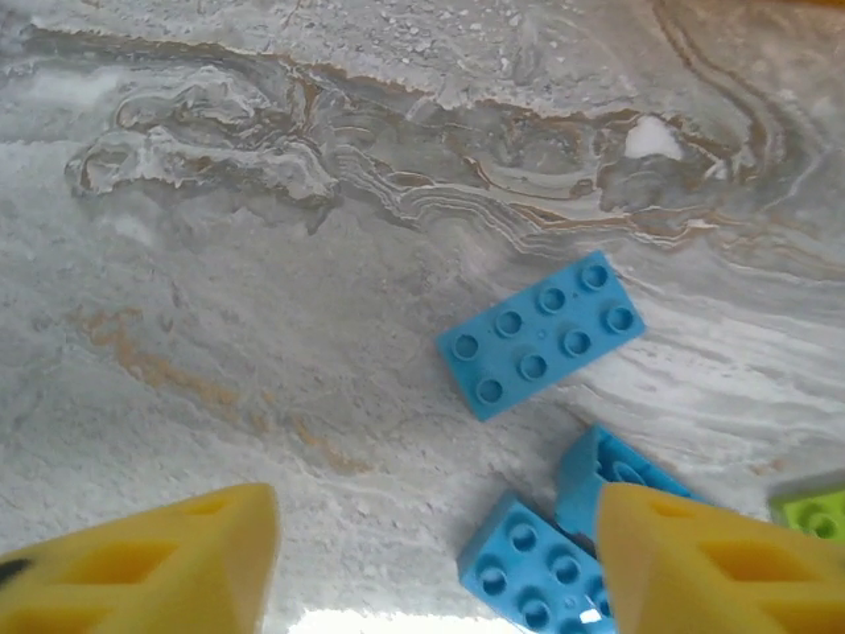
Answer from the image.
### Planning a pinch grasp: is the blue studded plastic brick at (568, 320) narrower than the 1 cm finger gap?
no

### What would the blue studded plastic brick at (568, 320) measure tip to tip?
6.3 cm

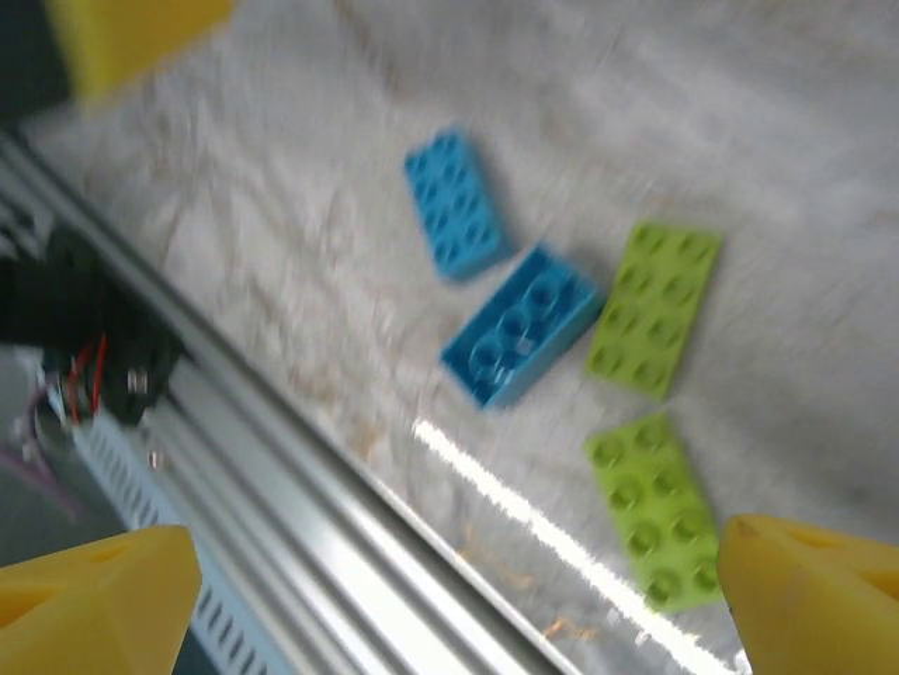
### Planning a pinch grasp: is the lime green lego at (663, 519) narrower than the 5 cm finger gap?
yes

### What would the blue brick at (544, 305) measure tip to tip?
6.2 cm

